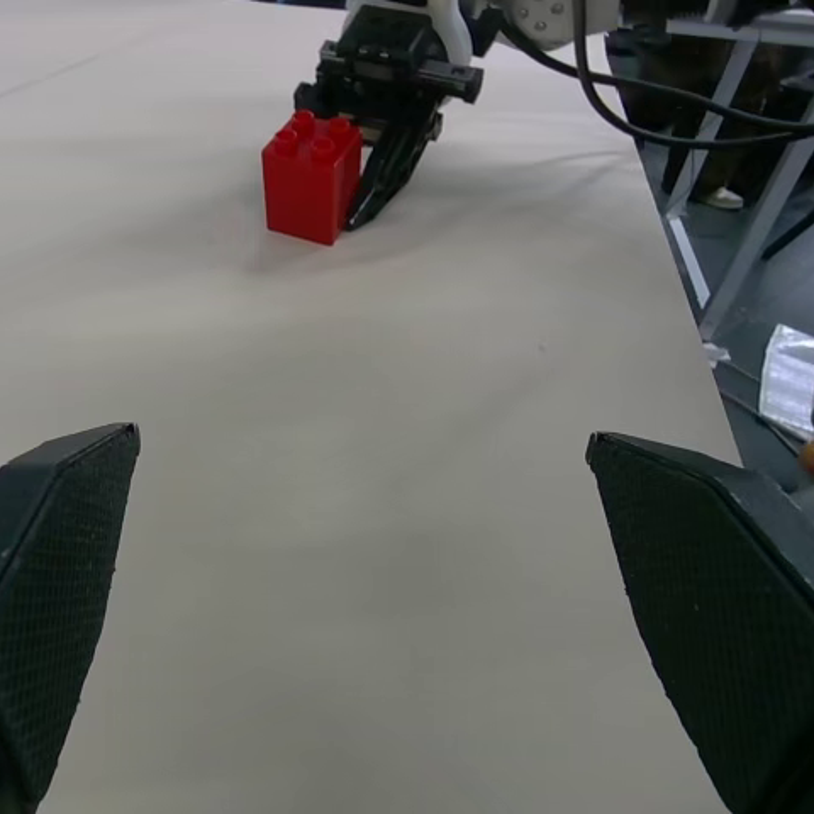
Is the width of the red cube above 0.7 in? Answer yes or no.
yes
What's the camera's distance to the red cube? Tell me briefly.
That's 10.7 in.
